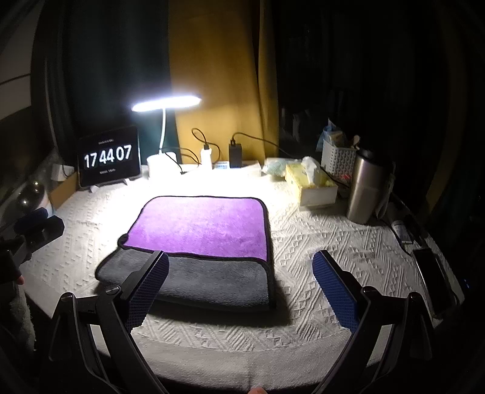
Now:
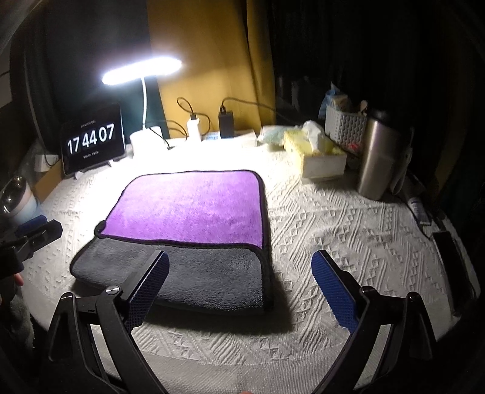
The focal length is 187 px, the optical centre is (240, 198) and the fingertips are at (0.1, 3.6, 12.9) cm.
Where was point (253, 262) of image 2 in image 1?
[260, 272]
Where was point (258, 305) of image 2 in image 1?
[264, 302]
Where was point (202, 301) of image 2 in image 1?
[221, 299]
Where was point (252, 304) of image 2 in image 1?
[260, 301]
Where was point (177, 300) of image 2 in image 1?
[201, 299]
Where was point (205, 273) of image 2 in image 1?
[222, 279]
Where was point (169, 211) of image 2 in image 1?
[187, 230]
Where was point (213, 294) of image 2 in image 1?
[230, 294]
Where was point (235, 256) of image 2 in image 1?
[245, 267]
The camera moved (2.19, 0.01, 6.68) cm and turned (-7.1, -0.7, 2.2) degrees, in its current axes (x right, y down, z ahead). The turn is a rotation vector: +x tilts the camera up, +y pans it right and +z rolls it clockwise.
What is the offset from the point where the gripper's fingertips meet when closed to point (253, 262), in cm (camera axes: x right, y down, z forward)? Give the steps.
Same point in image 1: (260, 272)
Lens distortion: too large to triangulate
Depth ≈ 21.9 cm
Right of the camera ≈ 1.6 cm
Down from the camera ≈ 7.9 cm
From the fingertips = (right, down, depth) − fingertips = (1.6, 7.9, 21.9) − (0.1, 3.6, 12.9) = (1.5, 4.3, 9.0) cm
Between the fingers? no
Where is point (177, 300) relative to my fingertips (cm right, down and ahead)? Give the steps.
Same point in image 1: (201, 299)
Lens distortion: too large to triangulate
Depth ≈ 17.4 cm
Right of the camera ≈ -6.9 cm
Down from the camera ≈ 11.2 cm
From the fingertips = (right, down, depth) − fingertips = (-6.9, 11.2, 17.4) − (0.1, 3.6, 12.9) = (-7.0, 7.6, 4.5) cm
Between the fingers? no
